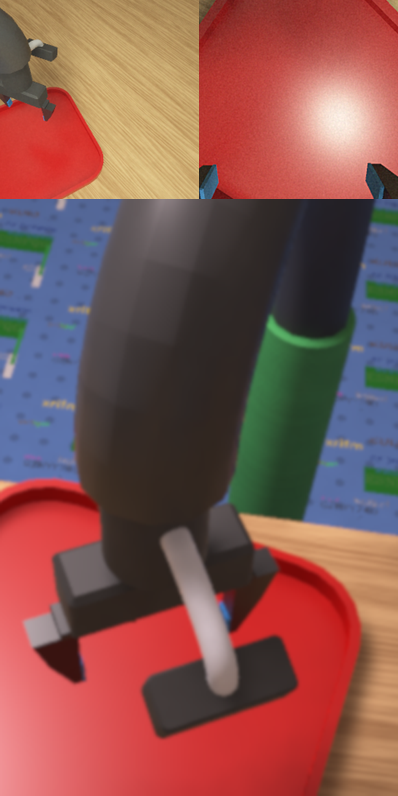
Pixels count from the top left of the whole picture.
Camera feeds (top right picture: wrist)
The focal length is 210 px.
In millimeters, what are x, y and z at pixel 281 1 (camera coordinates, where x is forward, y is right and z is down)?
(195, -17, -93)

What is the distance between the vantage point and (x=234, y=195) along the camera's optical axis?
0.929 ft

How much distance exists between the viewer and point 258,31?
205 mm

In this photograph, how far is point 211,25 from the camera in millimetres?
191

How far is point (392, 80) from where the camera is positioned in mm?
220

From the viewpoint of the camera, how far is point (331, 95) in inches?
8.97

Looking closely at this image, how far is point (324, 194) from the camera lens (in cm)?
27.8

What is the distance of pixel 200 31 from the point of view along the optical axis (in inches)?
7.46

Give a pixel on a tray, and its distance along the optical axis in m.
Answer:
(309,99), 0.230 m

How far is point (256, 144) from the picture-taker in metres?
0.253
